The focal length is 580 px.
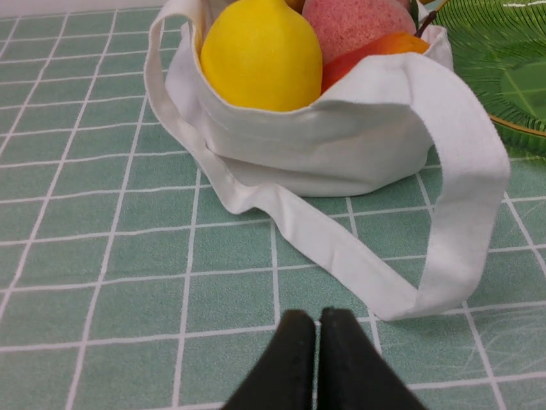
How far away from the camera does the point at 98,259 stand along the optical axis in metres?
0.333

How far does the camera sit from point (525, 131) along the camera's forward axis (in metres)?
0.331

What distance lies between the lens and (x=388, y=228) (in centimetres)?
33.2

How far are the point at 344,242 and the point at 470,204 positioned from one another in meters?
0.095

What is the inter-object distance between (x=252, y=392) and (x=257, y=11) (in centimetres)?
23.5

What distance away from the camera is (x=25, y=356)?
0.288 m

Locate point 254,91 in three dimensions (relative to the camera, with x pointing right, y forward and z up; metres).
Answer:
(-0.009, 0.282, 0.055)

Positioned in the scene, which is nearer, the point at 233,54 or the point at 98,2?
the point at 233,54

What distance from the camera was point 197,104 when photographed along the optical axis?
32.9 cm

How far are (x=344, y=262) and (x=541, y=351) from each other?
0.102 meters

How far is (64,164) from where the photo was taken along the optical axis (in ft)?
1.327

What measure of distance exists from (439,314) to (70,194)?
0.789 feet

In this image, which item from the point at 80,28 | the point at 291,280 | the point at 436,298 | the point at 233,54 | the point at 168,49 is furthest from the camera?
the point at 80,28

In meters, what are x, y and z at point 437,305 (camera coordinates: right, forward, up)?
(0.072, 0.249, -0.044)

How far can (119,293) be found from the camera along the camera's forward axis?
312mm

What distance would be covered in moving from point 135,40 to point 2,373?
34.7 cm

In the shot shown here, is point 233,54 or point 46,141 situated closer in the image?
point 233,54

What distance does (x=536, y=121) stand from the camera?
0.396 metres

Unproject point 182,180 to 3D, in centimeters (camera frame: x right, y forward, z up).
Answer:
(-5.9, 38.1, 1.6)

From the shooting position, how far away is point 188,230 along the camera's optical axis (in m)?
0.345

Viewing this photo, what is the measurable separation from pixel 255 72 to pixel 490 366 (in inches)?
6.93

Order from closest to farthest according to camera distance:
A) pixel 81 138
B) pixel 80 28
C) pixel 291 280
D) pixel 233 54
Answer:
1. pixel 233 54
2. pixel 291 280
3. pixel 81 138
4. pixel 80 28

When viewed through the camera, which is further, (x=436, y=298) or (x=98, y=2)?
(x=98, y=2)
